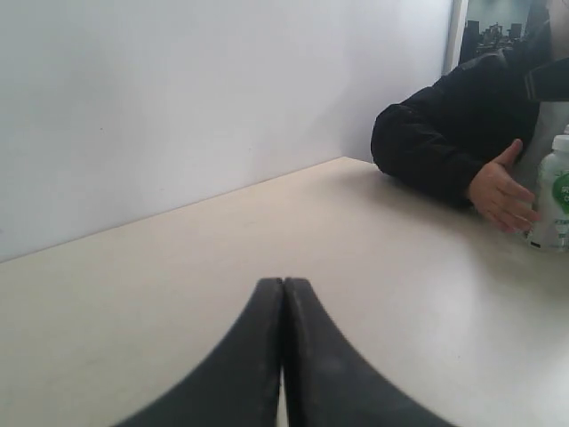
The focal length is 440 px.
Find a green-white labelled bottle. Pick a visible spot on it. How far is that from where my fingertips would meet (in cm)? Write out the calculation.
Where the fingertips would meet: at (288, 310), depth ≈ 12.0 cm
Green-white labelled bottle: at (553, 197), depth ≈ 59.6 cm
Forward = object depth - fingertip depth = 59.6 - 12.0 = 47.6 cm
Right of the fingertips ≈ 36.3 cm
Down from the fingertips ≈ -2.7 cm
Distance = √(forward² + right² + down²) = √(47.6² + 36.3² + (-2.7)²) = 59.9 cm
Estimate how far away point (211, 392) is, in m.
0.07
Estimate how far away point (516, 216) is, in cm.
60.6
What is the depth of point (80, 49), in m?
0.60
